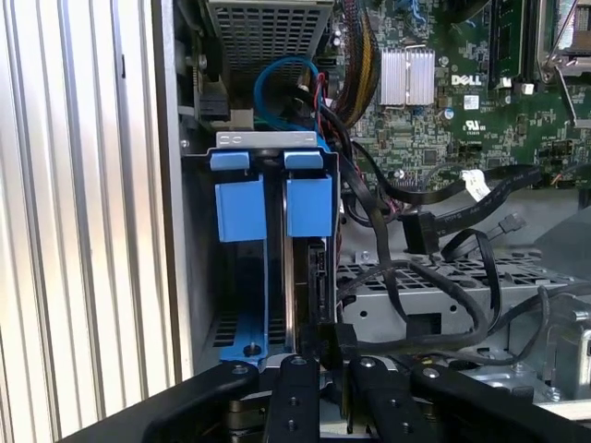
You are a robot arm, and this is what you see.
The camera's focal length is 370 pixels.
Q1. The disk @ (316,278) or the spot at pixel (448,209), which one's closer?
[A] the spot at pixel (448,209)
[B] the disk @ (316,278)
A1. [B] the disk @ (316,278)

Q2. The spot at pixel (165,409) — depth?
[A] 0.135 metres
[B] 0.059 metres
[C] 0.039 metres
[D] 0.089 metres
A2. [D] 0.089 metres

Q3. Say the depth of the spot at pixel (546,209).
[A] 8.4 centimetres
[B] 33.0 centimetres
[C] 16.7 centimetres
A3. [B] 33.0 centimetres

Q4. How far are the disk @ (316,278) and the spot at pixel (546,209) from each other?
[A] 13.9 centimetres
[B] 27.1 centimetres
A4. [B] 27.1 centimetres

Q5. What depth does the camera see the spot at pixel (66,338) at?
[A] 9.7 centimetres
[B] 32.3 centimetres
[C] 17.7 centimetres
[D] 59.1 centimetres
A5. [B] 32.3 centimetres

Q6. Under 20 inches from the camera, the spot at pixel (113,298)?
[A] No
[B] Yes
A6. [B] Yes

